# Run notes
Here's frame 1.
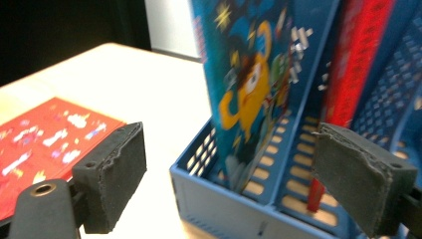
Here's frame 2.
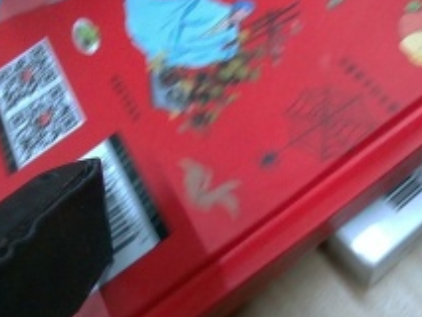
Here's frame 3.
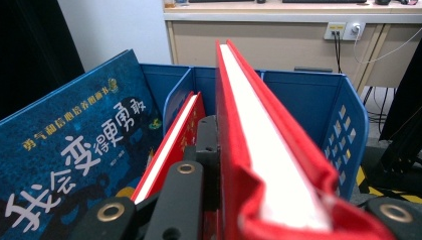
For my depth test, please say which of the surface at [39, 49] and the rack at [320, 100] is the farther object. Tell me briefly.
The surface at [39, 49] is the farther one.
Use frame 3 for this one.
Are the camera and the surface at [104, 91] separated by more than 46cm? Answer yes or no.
No.
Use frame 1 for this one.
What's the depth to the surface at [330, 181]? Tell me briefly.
8.6cm or so.
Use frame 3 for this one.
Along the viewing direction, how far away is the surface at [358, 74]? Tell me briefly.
Estimated at 125.7cm.
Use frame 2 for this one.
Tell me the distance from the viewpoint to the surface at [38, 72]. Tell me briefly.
Estimated at 14.0cm.
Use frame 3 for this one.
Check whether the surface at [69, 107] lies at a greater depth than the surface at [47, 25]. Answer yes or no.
No.
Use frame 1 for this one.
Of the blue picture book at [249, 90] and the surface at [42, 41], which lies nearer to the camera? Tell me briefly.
That's the blue picture book at [249, 90].
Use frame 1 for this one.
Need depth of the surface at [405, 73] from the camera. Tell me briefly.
The camera is 21.4cm from the surface at [405, 73].
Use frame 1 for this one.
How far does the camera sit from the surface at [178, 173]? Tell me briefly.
The depth is 17.6cm.
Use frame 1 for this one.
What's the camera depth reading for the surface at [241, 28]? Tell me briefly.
17.3cm or so.
